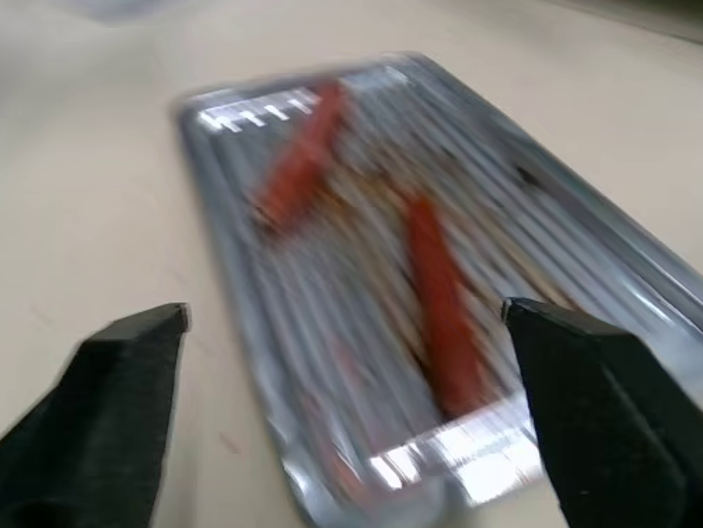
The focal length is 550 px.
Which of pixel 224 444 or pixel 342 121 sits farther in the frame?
pixel 342 121

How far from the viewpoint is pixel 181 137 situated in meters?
0.263

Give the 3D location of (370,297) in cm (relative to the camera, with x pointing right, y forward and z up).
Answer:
(0.6, 19.0, -1.1)

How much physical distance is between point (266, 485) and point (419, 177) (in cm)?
13.9

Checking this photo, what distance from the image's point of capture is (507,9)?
352 millimetres

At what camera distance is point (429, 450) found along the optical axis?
0.500 feet

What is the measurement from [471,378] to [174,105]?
0.734 ft

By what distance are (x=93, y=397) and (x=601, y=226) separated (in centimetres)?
18.7

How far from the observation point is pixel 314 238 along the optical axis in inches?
8.39

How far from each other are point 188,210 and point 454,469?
152 mm

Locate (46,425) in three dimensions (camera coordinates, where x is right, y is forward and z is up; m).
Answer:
(-0.035, 0.061, -0.018)

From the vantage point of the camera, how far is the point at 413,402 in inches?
6.42

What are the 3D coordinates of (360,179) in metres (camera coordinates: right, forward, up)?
(0.004, 0.237, 0.036)

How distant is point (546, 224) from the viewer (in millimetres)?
208

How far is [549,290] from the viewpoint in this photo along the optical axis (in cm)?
18.5

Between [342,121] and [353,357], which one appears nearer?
[353,357]

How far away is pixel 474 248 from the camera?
0.203m

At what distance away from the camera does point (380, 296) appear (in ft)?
0.627

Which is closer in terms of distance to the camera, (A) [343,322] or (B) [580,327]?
(B) [580,327]

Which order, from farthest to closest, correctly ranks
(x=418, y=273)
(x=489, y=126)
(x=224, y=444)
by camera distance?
(x=489, y=126) > (x=418, y=273) > (x=224, y=444)

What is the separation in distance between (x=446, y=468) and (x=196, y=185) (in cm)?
16.1

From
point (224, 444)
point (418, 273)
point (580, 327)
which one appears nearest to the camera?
point (580, 327)

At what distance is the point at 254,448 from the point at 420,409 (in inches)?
1.94
